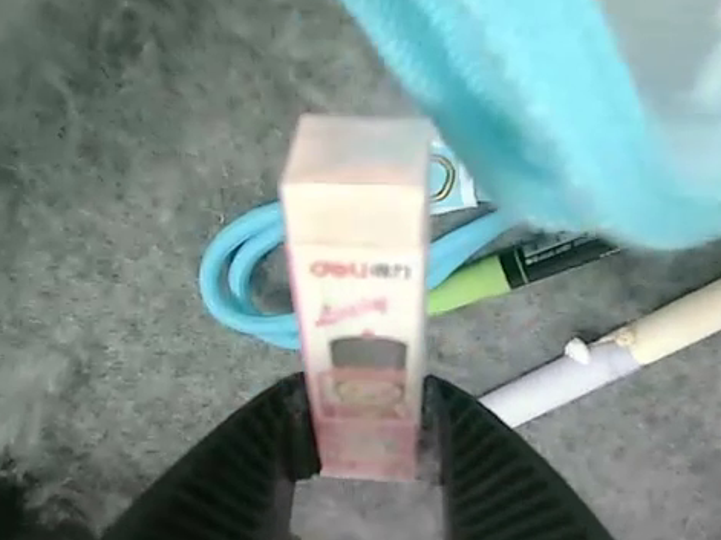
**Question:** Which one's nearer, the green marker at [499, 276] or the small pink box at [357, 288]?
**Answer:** The small pink box.

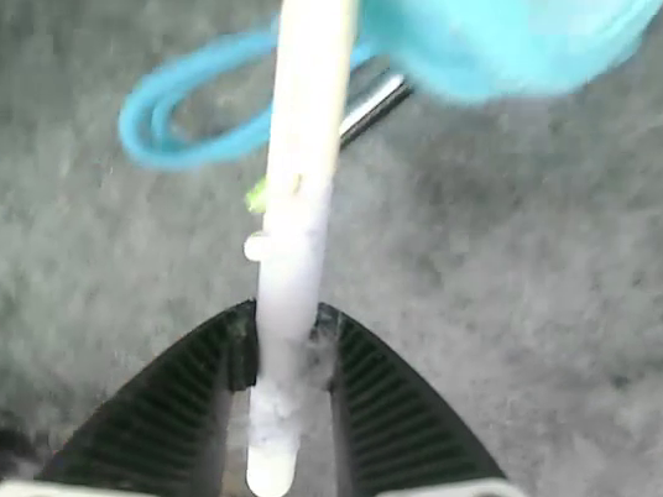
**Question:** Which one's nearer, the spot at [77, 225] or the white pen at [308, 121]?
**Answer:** The white pen at [308, 121].

